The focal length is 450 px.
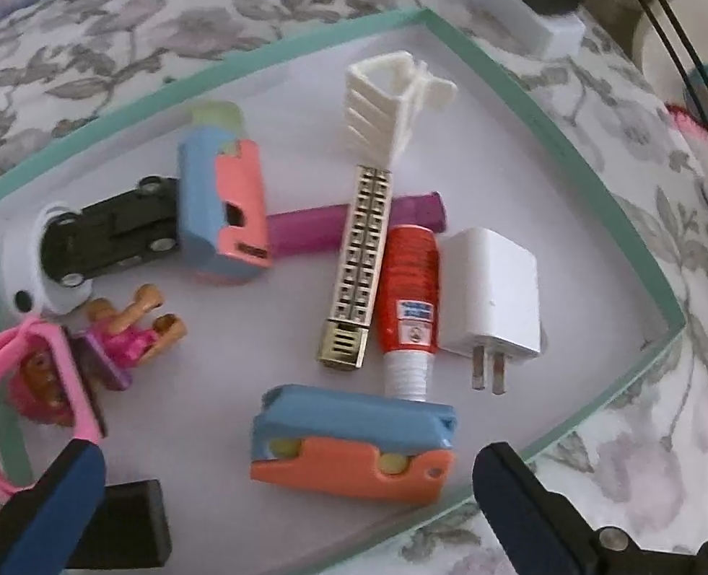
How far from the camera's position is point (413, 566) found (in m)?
0.151

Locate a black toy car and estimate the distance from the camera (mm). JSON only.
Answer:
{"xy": [112, 231], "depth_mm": 169}

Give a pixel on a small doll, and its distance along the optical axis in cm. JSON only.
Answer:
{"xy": [126, 339], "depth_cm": 14.2}

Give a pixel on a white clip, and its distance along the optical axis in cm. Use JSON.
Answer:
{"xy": [390, 101], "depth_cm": 17.5}

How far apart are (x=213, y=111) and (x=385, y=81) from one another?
0.084 m

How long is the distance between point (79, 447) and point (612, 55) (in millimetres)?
416

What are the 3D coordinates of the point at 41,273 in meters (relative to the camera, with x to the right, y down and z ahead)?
(-0.129, -0.008, 0.152)

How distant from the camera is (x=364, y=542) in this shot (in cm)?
14.8

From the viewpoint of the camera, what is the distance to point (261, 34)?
262mm

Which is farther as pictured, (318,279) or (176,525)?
(318,279)

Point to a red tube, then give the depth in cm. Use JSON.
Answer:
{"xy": [411, 296], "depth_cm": 17.0}

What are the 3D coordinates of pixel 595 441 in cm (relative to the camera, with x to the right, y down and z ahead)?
(11.3, 6.7, 17.3)

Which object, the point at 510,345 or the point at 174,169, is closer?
the point at 510,345

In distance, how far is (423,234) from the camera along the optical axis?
0.180 m

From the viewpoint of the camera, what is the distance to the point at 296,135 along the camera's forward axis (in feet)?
0.729

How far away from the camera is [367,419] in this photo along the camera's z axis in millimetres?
140

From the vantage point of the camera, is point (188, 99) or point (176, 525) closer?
point (176, 525)

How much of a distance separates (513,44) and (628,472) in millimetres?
279

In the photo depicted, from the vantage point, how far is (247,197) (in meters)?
0.182

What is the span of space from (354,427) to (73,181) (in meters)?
0.202

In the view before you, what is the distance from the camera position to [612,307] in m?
0.195

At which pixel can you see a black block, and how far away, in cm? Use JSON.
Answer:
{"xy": [126, 527], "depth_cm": 11.3}

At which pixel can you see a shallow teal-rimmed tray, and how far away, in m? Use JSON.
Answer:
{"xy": [552, 137], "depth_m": 0.207}
